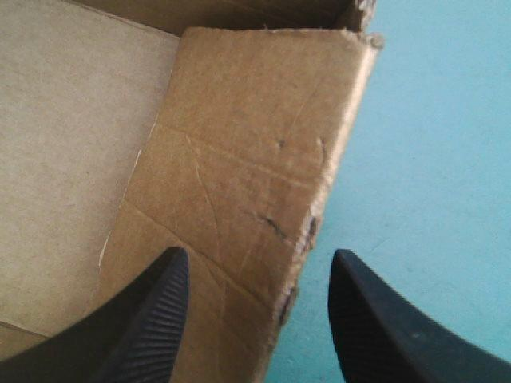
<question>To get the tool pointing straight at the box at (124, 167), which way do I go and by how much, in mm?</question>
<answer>72 millimeters left, 0 millimeters up.</answer>
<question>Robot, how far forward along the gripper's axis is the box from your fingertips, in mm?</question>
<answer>97 millimeters.</answer>
